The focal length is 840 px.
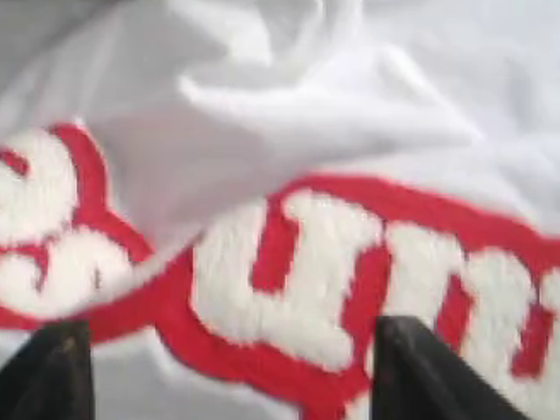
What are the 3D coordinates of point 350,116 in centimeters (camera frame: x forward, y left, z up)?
(27.5, -2.3, 3.0)

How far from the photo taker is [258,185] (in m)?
0.27

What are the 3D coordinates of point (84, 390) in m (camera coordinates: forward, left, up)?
(0.112, 0.026, -0.024)

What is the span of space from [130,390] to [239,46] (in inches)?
4.68

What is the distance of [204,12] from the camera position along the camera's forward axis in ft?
0.93

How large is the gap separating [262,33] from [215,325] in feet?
0.34

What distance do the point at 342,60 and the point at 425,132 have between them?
0.04 m

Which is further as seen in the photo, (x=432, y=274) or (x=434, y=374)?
(x=432, y=274)

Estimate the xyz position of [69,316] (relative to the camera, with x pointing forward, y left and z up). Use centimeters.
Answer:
(24.6, 6.2, -3.1)

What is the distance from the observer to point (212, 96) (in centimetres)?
27.9

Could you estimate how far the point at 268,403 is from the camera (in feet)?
0.77

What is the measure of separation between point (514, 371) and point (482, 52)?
110mm

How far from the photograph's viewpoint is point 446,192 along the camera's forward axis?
0.856ft

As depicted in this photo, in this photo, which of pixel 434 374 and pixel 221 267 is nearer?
pixel 434 374

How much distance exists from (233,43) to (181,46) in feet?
0.06

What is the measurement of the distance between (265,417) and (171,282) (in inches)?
1.82

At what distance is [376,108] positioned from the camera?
27.7cm

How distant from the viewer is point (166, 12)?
0.29m

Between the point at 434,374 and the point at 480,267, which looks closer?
the point at 434,374

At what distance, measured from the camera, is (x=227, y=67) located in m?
0.28

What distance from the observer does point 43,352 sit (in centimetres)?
10.3
